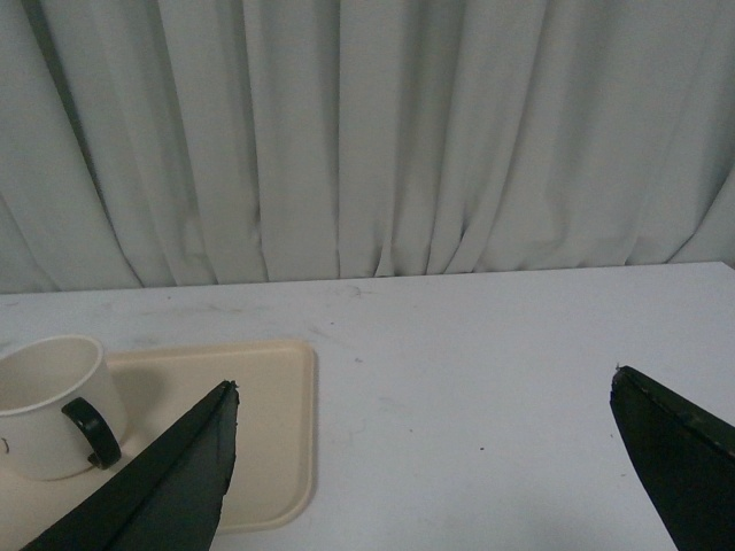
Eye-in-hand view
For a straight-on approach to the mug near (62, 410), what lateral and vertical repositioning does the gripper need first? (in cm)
left by 23.9, down by 18.6
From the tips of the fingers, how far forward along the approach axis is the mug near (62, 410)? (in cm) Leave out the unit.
17.0
